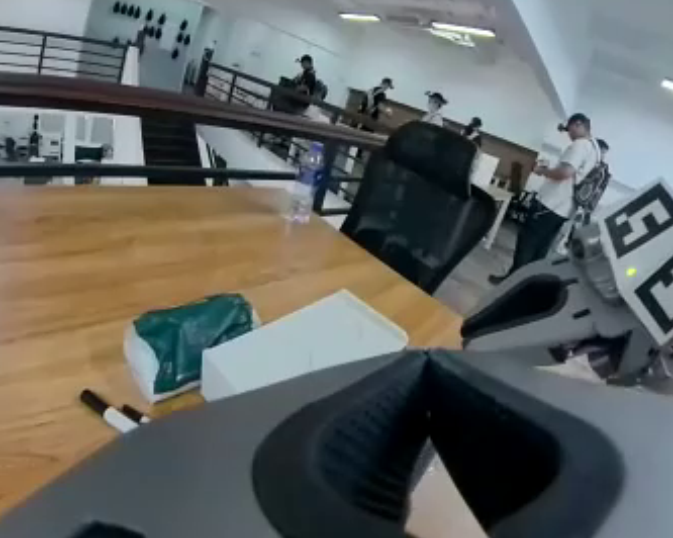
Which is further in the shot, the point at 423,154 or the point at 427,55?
the point at 427,55

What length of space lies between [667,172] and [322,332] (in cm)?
601.2

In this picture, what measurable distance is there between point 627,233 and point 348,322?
38.9 centimetres

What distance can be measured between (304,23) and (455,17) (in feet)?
9.827

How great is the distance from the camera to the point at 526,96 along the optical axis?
12.689ft

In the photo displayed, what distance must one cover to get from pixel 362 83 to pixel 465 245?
585.1 cm

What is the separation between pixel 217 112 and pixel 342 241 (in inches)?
22.55

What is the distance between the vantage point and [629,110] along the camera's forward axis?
3043 mm

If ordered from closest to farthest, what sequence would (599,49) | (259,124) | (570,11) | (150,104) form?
(150,104) < (259,124) < (570,11) < (599,49)

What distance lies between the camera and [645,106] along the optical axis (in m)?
2.835

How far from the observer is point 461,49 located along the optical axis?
4.200m

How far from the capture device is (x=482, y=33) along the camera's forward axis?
361.8 cm

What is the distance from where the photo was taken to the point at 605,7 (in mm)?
1933

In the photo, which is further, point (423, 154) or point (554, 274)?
point (423, 154)

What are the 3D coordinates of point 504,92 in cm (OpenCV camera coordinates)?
(274.5, -300.0, 405.2)

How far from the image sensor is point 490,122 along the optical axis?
434.7cm

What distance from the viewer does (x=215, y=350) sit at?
360 millimetres

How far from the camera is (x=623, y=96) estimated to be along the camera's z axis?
3037 millimetres

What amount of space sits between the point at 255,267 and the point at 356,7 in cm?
641.5

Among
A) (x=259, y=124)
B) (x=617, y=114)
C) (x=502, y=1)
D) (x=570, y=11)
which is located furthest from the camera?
(x=617, y=114)

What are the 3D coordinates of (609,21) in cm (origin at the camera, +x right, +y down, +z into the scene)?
(352.4, -331.4, 214.0)

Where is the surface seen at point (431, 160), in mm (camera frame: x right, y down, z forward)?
(284, -333, 866)

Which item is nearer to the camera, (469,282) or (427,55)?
(469,282)
